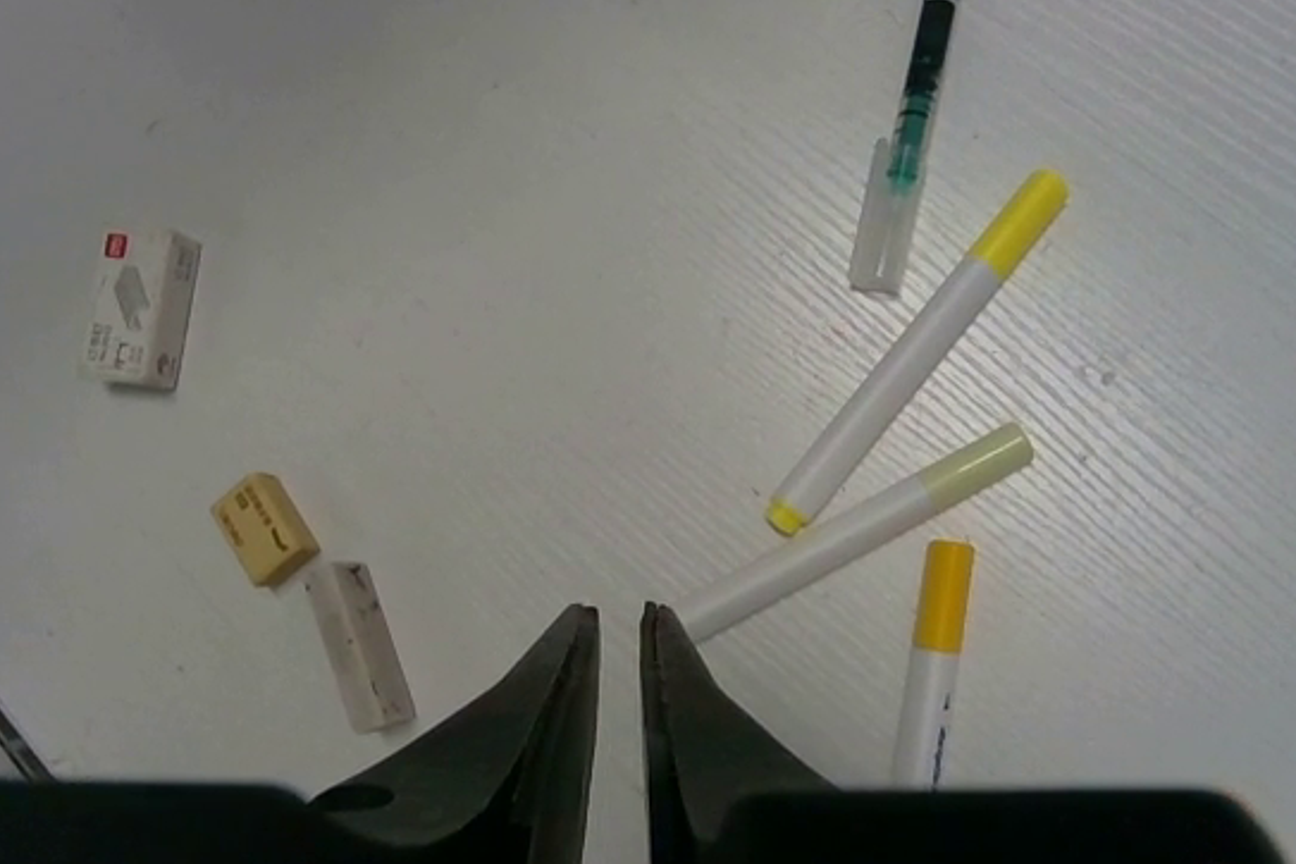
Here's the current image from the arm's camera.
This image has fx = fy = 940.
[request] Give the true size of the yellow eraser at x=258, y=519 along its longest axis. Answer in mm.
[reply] Physically, the yellow eraser at x=258, y=519 is about 35 mm in length.
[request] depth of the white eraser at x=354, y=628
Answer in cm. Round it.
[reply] From the viewpoint of this photo, the white eraser at x=354, y=628 is 29 cm away.
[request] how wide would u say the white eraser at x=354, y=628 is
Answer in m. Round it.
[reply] The width across the white eraser at x=354, y=628 works out to 0.02 m.
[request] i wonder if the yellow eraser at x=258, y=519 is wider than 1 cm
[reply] yes
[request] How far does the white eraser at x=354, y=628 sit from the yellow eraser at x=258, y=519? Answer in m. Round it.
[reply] The distance of the yellow eraser at x=258, y=519 from the white eraser at x=354, y=628 is about 0.05 m.
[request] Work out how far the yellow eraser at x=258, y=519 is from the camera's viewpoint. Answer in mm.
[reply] The distance between the lens and the yellow eraser at x=258, y=519 is 308 mm.
